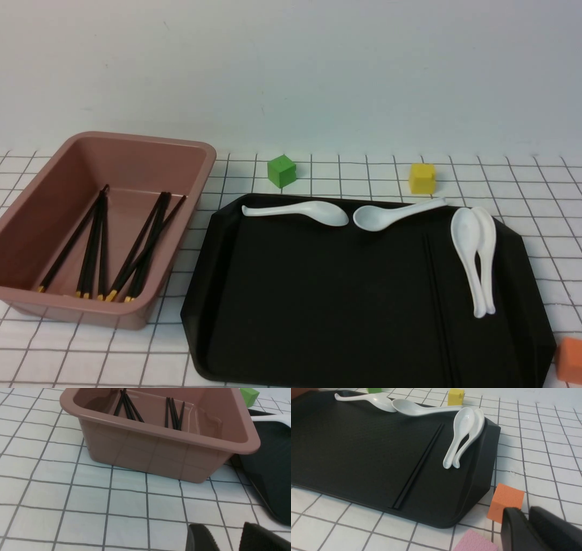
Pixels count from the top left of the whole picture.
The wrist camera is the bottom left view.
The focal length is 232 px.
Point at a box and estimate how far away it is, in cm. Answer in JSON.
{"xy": [161, 452], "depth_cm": 26.7}
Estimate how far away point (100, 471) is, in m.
0.30
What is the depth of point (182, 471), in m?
0.29
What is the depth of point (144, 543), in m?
0.24
